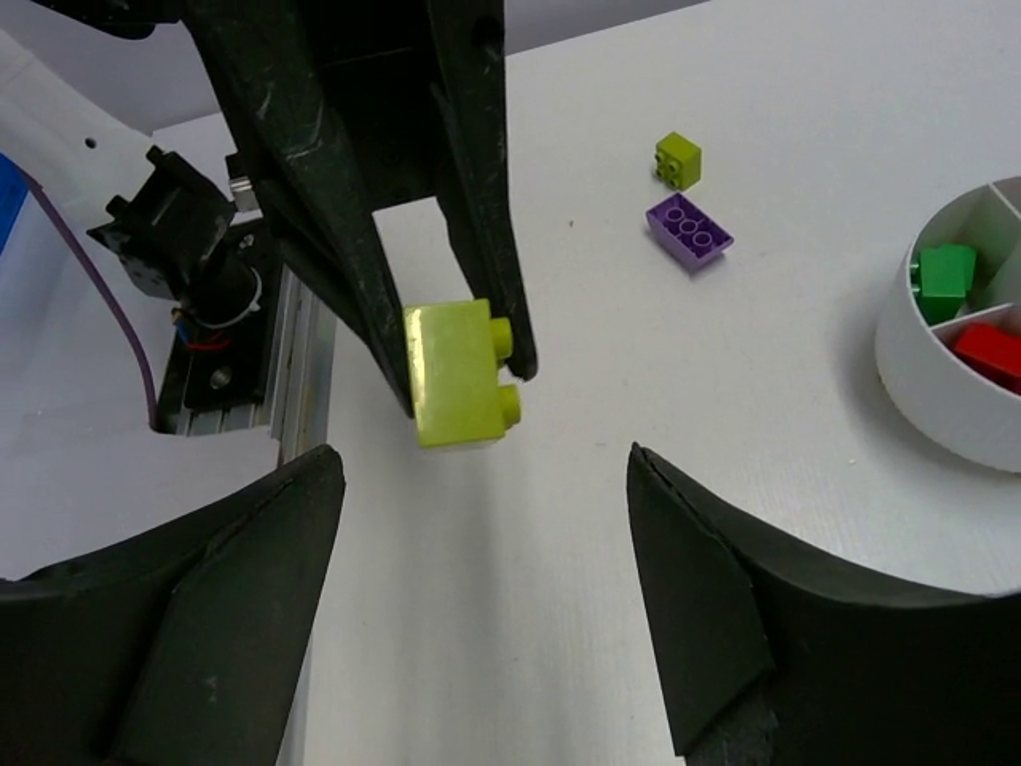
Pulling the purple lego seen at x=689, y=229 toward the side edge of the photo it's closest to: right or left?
Right
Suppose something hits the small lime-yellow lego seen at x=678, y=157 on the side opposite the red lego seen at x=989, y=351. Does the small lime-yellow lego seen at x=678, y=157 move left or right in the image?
Right
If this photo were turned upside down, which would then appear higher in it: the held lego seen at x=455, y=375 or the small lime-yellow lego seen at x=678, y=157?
The held lego
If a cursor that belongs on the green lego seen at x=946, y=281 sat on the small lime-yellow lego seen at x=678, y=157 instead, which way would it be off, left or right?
Left
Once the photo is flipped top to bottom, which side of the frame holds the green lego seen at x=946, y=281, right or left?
Right
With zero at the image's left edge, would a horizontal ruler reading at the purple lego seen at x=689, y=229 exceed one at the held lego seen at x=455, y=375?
Yes
